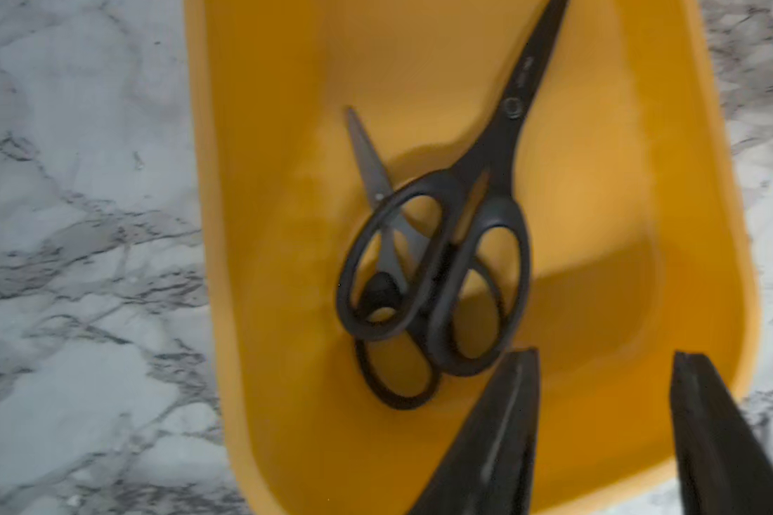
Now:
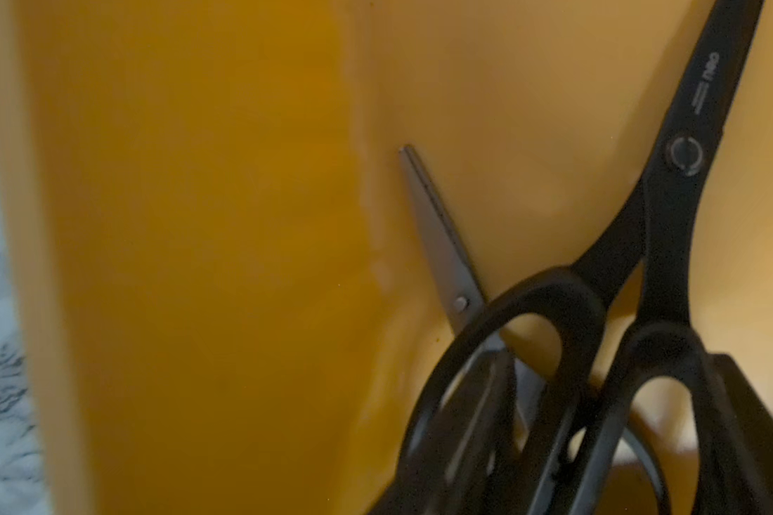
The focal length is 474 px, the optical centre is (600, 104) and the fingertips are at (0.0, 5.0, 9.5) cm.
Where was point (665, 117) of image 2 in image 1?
[503, 90]
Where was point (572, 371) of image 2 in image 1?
[445, 227]
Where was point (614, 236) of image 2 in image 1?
[472, 153]
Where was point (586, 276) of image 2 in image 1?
[456, 174]
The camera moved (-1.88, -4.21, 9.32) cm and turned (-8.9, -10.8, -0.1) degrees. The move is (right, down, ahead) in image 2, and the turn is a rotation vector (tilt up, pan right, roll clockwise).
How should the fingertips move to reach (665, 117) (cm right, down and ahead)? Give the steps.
Same point in image 1: (503, 90)
Lens distortion: small
Corrected for the turn = (503, 90) rotated by (8.9, 10.8, 0.1) degrees = (593, 16)
Disparity in y = 16 - 117 = -101 px
Pixels from centre = 16 - 104 = -88 px
Depth = (focal length · move down - pixels from centre · move ahead) / disparity = (474 · (-4.21) - (-88) · 9.32) / (-101) = (-1995.54 - (-820.16)) / (-101) = -1175.38 / (-101) = 11.6 cm
Right of the camera = (x - centre x) · depth / focal length = (665 - 600) · 11.6 / 474 = 1.6 cm
Down from the camera = (y - centre y) · depth / focal length = (117 - 104) · 11.6 / 474 = 0.3 cm
From the fingertips = (right, down, depth) - fingertips = (1.6, 0.3, 11.6) - (0.0, 5.0, 9.5) = (1.6, -4.7, 2.1) cm
Between the fingers? no
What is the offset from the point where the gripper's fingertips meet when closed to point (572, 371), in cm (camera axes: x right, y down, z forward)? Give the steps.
Same point in image 1: (445, 227)
Lens distortion: small
Corrected for the turn = (445, 227) rotated by (8.9, 10.8, 0.1) degrees = (542, 147)
Disparity in y = 147 - 371 = -224 px
Pixels from centre = 147 - 104 = 43 px
Depth = (focal length · move down - pixels from centre · move ahead) / disparity = (474 · (-4.21) - 43 · 9.32) / (-224) = (-1995.54 - 400.76) / (-224) = -2396.3 / (-224) = 10.7 cm
Right of the camera ≈ -0.6 cm
Down from the camera ≈ 5.7 cm
From the fingertips = (right, down, depth) - fingertips = (-0.6, 5.7, 10.7) - (0.0, 5.0, 9.5) = (-0.6, 0.7, 1.2) cm
Between the fingers? maybe
